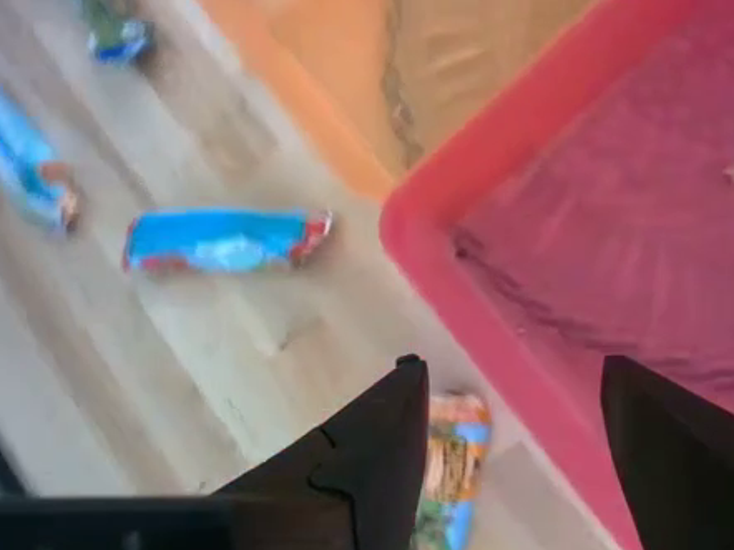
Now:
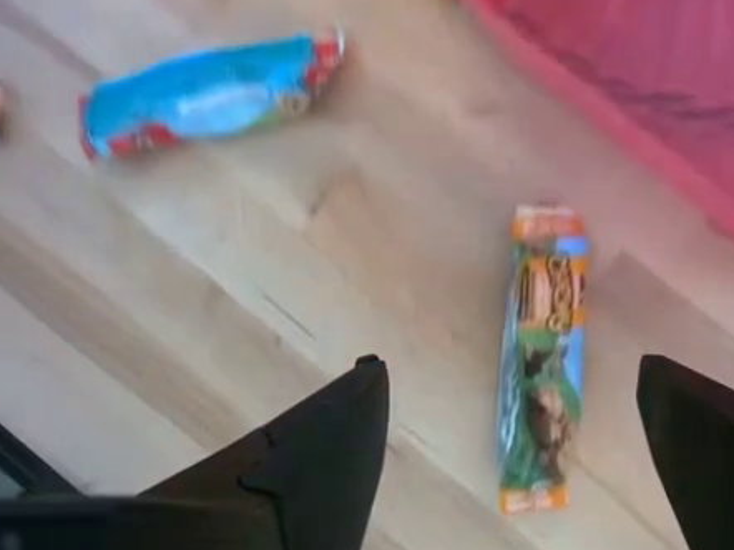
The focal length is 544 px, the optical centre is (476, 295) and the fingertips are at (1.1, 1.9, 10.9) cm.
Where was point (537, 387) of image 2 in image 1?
[417, 544]
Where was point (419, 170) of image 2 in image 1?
[368, 335]
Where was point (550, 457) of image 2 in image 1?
out of view
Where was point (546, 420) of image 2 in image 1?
out of view
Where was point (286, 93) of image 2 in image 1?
[275, 257]
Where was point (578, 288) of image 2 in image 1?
[471, 466]
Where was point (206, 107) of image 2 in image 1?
[218, 252]
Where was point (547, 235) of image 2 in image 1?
[449, 419]
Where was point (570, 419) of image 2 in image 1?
out of view
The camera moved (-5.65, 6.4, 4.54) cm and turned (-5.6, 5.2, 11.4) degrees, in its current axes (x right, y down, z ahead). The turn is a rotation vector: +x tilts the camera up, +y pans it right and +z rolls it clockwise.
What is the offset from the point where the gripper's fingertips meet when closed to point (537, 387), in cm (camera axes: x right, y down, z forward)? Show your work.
Same point in image 1: (417, 544)
Lens distortion: small
Corrected for the turn = (417, 544) rotated by (5.6, -5.2, -11.4) degrees = (414, 496)
Disparity in x = 414 - 537 = -123 px
Pixels from centre = 414 - 476 = -62 px
Depth = (focal length · move right - pixels from centre · move ahead) / disparity = (544 · (-5.65) - (-62) · 4.54) / (-123) = (-3073.6 - (-281.48)) / (-123) = -2792.12 / (-123) = 22.7 cm
Right of the camera = (x - centre x) · depth / focal length = (537 - 476) · 22.7 / 544 = 2.5 cm
Down from the camera = (y - centre y) · depth / focal length = (387 - 295) · 22.7 / 544 = 3.8 cm
From the fingertips = (right, down, depth) - fingertips = (2.5, 3.8, 22.7) - (1.1, 1.9, 10.9) = (1.4, 1.9, 11.8) cm
Between the fingers? no
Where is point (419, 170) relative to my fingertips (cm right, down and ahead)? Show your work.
Same point in image 1: (368, 335)
Lens distortion: small
Corrected for the turn = (368, 335) rotated by (5.6, -5.2, -11.4) degrees = (321, 308)
Disparity in y = 308 - 170 = 138 px
Pixels from centre = 308 - 295 = 13 px
Depth = (focal length · move down - pixels from centre · move ahead) / disparity = (544 · 6.4 - 13 · 4.54) / 138 = (3481.6 - 59.02) / 138 = 3422.58 / 138 = 24.8 cm
Right of the camera = (x - centre x) · depth / focal length = (419 - 476) · 24.8 / 544 = -2.6 cm
Down from the camera = (y - centre y) · depth / focal length = (170 - 295) · 24.8 / 544 = -5.7 cm
From the fingertips = (right, down, depth) - fingertips = (-2.6, -5.7, 24.8) - (1.1, 1.9, 10.9) = (-3.7, -7.6, 13.9) cm
Between the fingers? no
